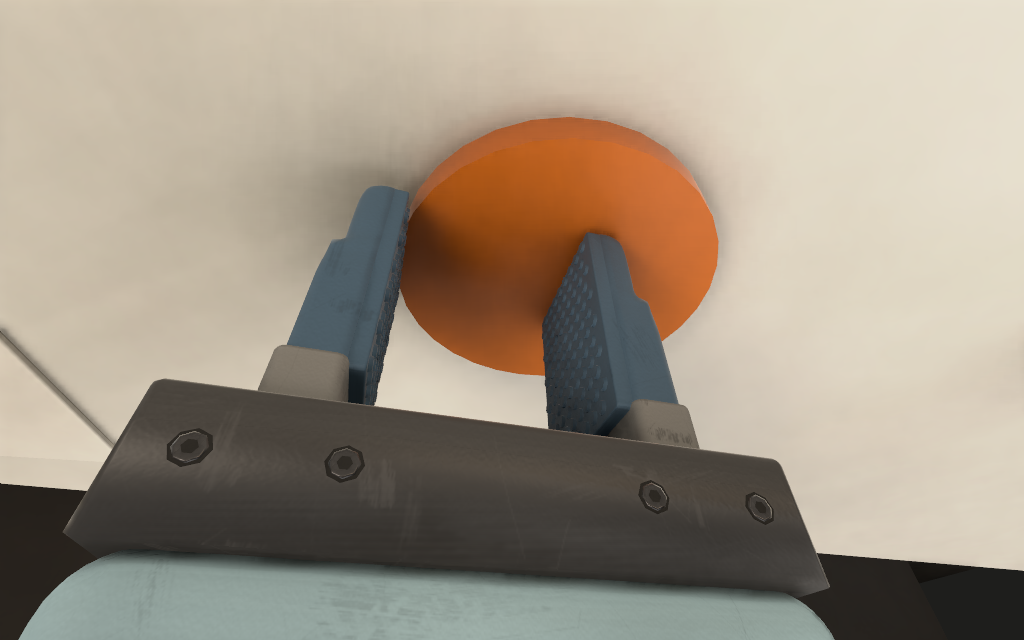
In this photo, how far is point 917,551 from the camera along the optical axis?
14.59 inches

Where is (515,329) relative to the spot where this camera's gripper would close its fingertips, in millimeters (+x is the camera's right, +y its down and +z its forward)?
(9, 18, 20)

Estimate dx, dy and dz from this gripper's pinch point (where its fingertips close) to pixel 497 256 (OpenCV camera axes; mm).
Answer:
(4, -2, -3)

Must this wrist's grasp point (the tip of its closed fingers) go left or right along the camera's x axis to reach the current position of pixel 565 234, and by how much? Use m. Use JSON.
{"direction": "right", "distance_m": 0.021}

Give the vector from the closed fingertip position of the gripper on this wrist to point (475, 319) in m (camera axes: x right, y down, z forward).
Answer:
(-0.004, 0.015, 0.017)

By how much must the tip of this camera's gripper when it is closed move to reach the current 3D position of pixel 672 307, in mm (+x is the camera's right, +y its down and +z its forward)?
(56, 11, 13)

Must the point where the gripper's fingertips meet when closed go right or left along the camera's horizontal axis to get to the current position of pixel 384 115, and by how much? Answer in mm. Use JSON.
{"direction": "left", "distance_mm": 22}

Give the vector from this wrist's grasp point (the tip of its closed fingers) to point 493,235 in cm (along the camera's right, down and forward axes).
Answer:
(0.3, -0.7, -0.8)

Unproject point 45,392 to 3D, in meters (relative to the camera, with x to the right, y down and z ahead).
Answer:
(-0.187, 0.029, 0.189)

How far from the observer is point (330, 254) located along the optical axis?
0.091m

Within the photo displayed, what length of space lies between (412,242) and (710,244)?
0.079 meters

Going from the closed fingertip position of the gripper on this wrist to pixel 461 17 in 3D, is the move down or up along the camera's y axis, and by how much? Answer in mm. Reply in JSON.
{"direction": "up", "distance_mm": 45}

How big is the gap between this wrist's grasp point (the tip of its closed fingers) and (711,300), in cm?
7.8

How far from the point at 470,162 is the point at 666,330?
0.274ft

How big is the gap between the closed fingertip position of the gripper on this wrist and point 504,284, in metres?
0.009

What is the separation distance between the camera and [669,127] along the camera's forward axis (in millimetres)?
111

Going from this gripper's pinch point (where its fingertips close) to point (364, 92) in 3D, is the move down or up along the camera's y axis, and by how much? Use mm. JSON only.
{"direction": "up", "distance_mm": 36}

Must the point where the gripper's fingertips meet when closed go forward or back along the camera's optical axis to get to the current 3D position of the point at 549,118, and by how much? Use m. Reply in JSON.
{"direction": "back", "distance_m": 0.021}

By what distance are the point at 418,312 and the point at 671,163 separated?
8.2cm

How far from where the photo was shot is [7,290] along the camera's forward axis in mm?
150
